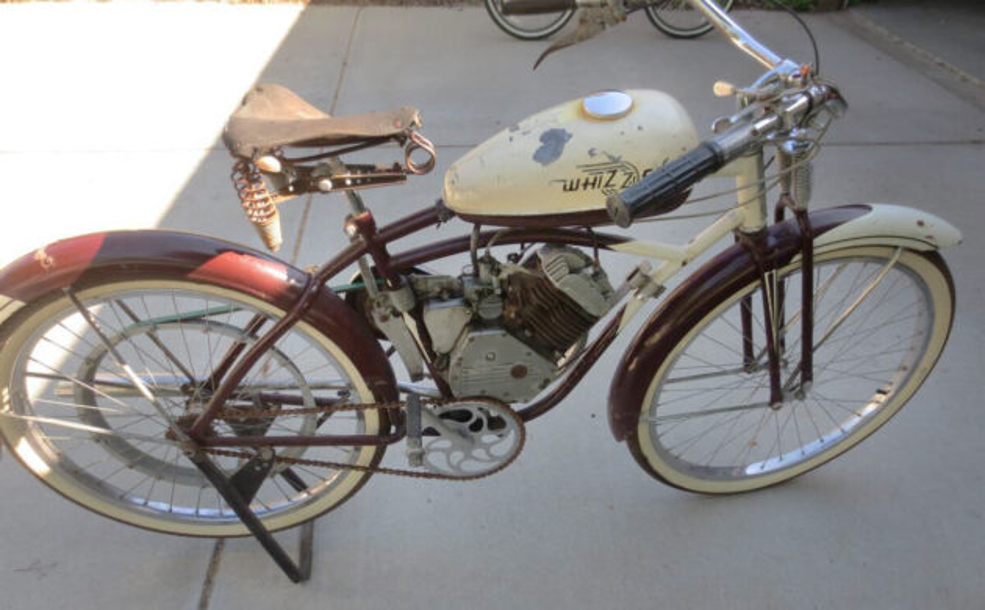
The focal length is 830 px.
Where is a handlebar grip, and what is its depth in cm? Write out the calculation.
Pixel: (663, 185)
Edges: (608, 216), (721, 150)
Span in pixels = √((721 − 608)² + (216 − 150)²) = 131 px
Real span ≈ 16.6 cm
Distance = focal length × real span ÷ span in pixels = 830 × 16.6 ÷ 131 = 105.2 cm
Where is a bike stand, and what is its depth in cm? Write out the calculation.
Pixel: (241, 507)
Edges: (202, 454), (310, 576)
Span in pixels = √((310 − 202)² + (576 − 454)²) = 163 px
Real span ≈ 30.7 cm
Distance = focal length × real span ÷ span in pixels = 830 × 30.7 ÷ 163 = 156.3 cm
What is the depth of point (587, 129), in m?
1.23
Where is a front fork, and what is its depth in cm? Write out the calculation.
Pixel: (777, 307)
Edges: (779, 407), (784, 194)
Span in pixels = √((784 − 779)² + (407 − 194)²) = 213 px
Real span ≈ 38.0 cm
Distance = focal length × real span ÷ span in pixels = 830 × 38.0 ÷ 213 = 148.1 cm
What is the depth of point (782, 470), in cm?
178.8
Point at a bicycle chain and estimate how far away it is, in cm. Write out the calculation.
Pixel: (355, 466)
Edges: (202, 448), (518, 451)
Span in pixels = √((518 − 202)² + (451 − 448)²) = 316 px
Real span ≈ 56.3 cm
Distance = focal length × real span ÷ span in pixels = 830 × 56.3 ÷ 316 = 147.9 cm
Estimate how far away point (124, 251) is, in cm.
127.4
